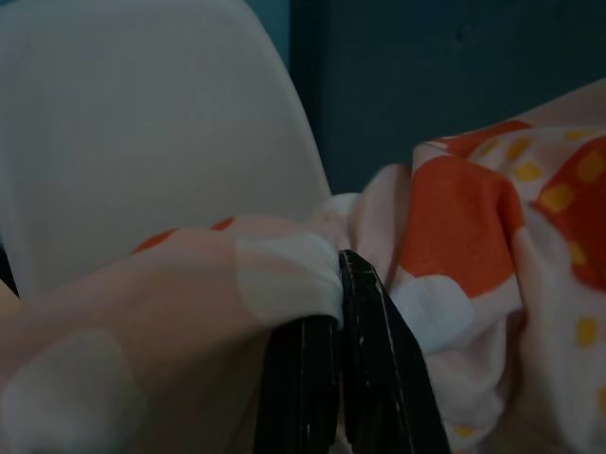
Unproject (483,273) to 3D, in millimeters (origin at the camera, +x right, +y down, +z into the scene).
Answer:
(48, 13, 104)

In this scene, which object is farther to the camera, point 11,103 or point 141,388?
point 11,103

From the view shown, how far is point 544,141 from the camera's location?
5.18 inches

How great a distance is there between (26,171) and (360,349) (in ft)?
1.003

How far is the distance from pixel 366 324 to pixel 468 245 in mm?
50

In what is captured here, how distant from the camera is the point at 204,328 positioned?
0.241 feet

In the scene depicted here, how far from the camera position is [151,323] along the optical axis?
0.247 feet

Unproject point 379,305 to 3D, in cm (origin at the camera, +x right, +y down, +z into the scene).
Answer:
(1.4, 1.6, 7.6)

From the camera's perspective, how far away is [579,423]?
103 mm

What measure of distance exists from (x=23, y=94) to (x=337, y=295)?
0.984 ft

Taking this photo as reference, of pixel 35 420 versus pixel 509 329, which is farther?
pixel 509 329

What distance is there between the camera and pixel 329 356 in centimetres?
7.0

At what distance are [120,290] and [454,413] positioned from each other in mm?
90

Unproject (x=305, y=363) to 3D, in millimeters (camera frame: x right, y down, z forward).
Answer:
(0, 24, 68)

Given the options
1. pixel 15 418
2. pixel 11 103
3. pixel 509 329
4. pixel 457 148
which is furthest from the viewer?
pixel 11 103

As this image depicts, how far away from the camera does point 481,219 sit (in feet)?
0.367

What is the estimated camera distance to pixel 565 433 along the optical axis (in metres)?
0.104

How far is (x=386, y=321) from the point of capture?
0.074 metres

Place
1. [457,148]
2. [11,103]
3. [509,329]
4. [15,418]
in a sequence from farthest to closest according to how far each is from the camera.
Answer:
1. [11,103]
2. [457,148]
3. [509,329]
4. [15,418]

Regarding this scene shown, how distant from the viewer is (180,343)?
2.90 inches

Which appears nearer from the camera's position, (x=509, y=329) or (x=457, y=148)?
(x=509, y=329)

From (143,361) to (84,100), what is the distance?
0.279 metres
